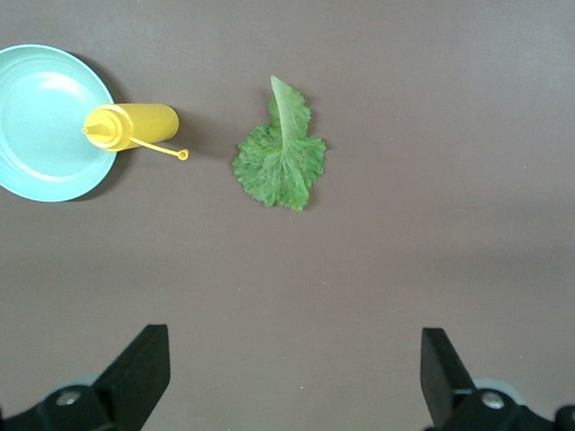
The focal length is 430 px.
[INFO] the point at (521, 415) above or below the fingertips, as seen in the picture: below
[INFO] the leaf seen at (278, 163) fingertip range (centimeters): 41.0
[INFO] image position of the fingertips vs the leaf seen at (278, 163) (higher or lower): lower
